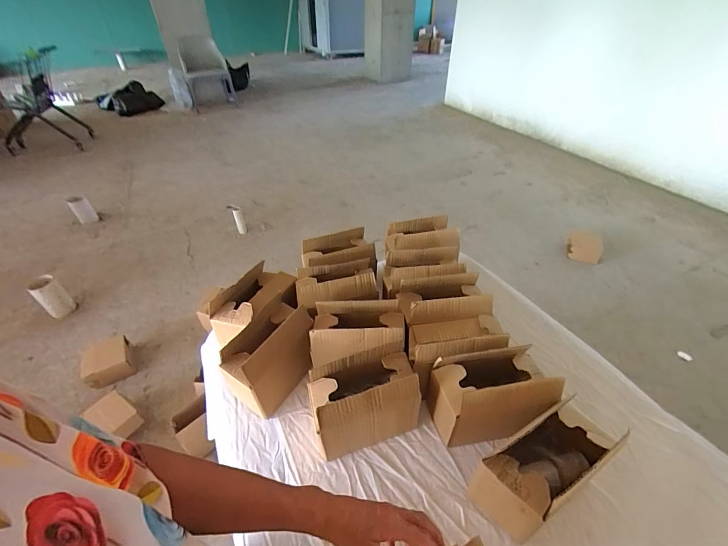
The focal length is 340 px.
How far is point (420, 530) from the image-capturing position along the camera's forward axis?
0.395 m

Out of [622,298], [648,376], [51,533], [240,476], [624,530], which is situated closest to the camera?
[51,533]

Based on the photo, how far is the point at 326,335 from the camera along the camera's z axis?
643 millimetres

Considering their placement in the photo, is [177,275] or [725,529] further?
[177,275]

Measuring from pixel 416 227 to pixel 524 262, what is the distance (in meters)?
1.469

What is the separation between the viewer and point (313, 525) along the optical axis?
0.366 meters

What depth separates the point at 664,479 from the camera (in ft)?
1.916

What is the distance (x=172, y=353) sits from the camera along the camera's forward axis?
5.416ft

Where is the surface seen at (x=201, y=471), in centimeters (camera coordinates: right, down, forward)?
(-16.4, 20.1, 34.7)

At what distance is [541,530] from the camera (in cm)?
52.6

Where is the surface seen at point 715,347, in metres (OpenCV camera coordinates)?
(1.721, 0.367, 1.690)

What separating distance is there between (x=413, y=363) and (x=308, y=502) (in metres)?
0.314

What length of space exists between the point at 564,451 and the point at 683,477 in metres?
0.240

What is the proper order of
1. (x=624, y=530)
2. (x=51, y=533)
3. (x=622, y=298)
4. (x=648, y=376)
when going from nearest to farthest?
1. (x=51, y=533)
2. (x=624, y=530)
3. (x=648, y=376)
4. (x=622, y=298)

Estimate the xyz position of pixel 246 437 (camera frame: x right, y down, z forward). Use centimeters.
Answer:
(-23.0, 32.2, 67.2)

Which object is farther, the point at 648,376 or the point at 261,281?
the point at 648,376

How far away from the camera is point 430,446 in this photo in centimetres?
63.2

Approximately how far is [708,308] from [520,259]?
99.3 centimetres

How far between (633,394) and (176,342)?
176.7cm

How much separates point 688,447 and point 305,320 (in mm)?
746

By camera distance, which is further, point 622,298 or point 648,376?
point 622,298

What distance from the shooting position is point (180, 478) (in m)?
0.333

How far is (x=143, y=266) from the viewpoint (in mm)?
2179
